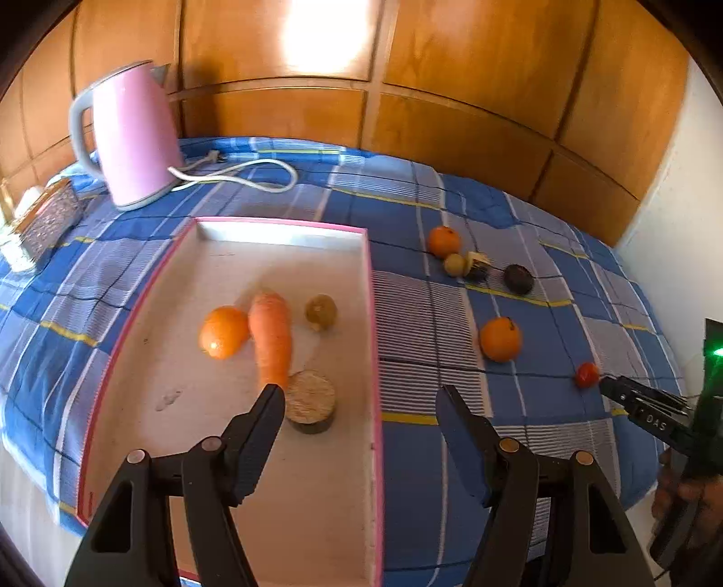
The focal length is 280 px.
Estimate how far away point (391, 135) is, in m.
0.440
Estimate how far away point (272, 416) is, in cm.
9.3
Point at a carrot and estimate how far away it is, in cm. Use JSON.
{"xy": [269, 320], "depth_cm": 17.8}
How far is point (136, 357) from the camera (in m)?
0.166
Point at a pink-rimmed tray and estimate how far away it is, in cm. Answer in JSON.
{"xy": [312, 520], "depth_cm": 13.1}
